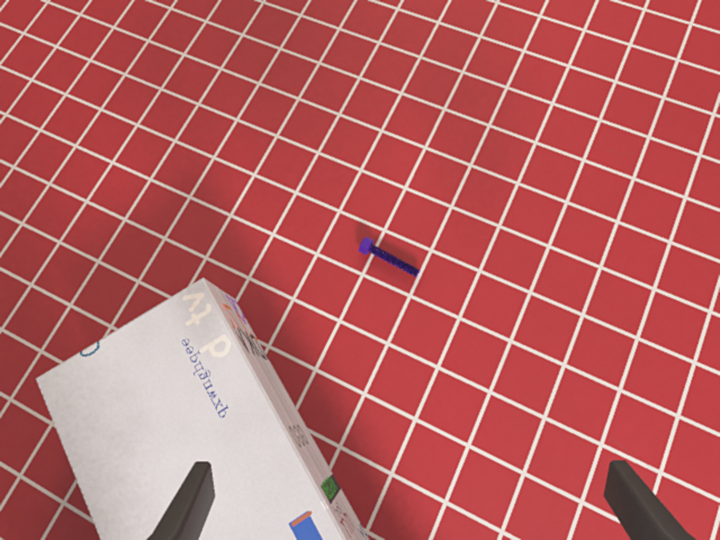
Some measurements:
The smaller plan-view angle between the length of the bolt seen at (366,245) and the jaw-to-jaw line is 31°.
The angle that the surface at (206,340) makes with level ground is 0°.
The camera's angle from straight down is 16°.
